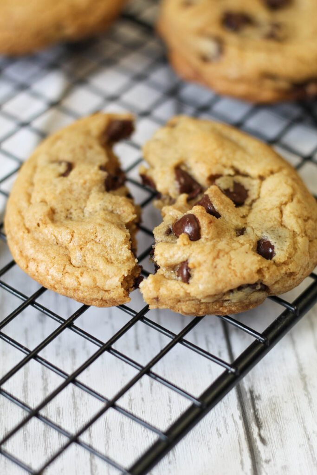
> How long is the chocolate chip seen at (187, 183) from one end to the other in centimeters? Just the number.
1.2
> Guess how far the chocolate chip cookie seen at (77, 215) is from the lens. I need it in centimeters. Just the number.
29.5
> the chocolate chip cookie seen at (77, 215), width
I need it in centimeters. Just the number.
4.5
